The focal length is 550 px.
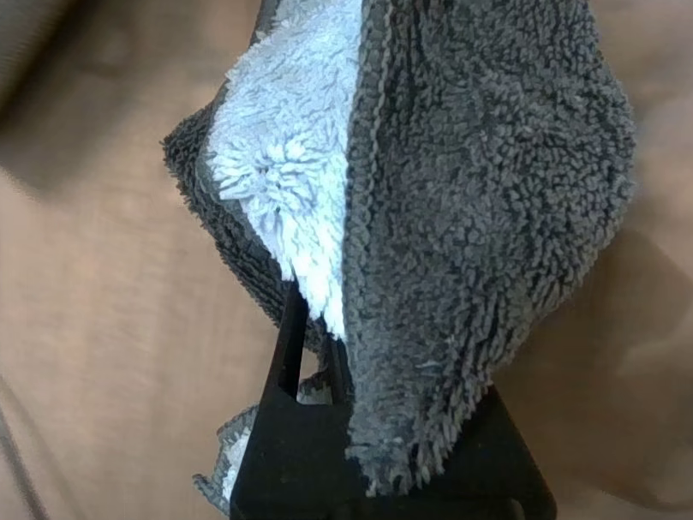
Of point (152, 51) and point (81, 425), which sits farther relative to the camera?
point (81, 425)

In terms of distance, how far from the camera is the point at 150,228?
0.237 m

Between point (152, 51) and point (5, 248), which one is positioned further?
point (5, 248)

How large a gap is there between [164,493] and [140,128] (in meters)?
0.195

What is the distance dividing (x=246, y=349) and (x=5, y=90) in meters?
0.149

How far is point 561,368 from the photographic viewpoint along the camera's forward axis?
16.8cm

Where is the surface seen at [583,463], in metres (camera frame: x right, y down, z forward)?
(0.073, 0.063, 0.175)

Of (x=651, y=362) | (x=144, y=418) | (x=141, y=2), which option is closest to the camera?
(x=651, y=362)

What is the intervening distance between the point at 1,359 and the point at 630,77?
1.227 ft

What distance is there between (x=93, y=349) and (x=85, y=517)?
140 mm

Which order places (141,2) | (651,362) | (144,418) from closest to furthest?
(651,362) < (141,2) < (144,418)

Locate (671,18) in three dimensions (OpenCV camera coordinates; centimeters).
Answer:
(7.5, -5.6, 12.9)

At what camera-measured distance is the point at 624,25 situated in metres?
0.134

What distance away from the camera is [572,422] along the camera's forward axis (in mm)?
172

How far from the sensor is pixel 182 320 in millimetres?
243

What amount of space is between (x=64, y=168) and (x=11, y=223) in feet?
0.216

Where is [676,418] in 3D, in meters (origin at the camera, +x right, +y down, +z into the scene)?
(0.092, 0.044, 0.158)

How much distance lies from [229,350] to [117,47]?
0.132 metres

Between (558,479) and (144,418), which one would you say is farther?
(144,418)

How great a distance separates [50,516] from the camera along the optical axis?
0.373 m

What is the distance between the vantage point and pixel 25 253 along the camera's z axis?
0.960 feet

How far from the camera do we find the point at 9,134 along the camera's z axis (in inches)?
10.49

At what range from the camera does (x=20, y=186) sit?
27.6 cm
